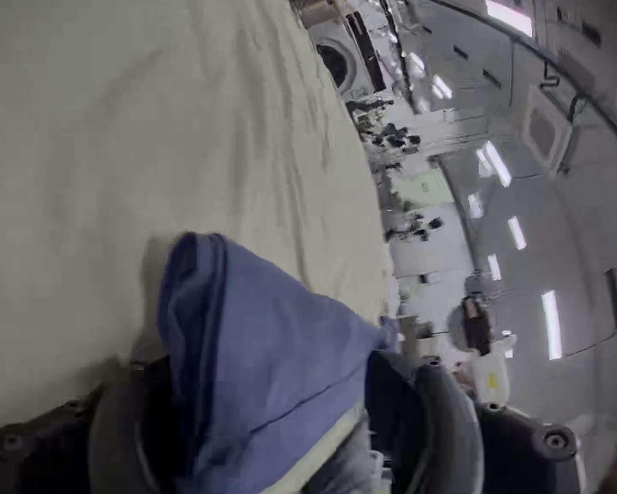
Relative to the spot at column 353, row 43, the spot at column 424, row 129 is further back by 4.86 m.
Out of the spot at column 482, row 211 and the spot at column 369, row 290, the one further from the camera is the spot at column 482, row 211.
Seen from the camera, the spot at column 455, row 158 lies at a depth of 6.95 m.
The spot at column 431, row 172 is at a depth of 5.43 m.
Looking through the camera, the spot at column 324, row 33 is about 1.04 m away.
